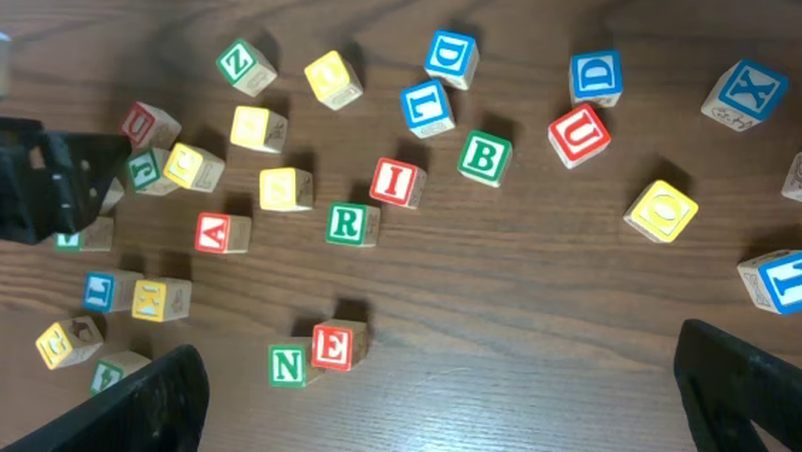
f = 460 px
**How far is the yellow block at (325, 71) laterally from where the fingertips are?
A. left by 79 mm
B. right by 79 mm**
A.

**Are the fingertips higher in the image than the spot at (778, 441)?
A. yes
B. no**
A.

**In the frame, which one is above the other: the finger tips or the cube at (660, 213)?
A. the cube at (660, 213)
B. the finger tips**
A.

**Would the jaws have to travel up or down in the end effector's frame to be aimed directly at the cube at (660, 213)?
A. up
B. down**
B.

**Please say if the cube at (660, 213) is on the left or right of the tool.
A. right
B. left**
A.

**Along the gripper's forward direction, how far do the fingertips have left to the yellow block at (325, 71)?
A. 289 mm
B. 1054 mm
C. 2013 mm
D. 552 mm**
A.

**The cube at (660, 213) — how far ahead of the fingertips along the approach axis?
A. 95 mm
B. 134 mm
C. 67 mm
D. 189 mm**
D.

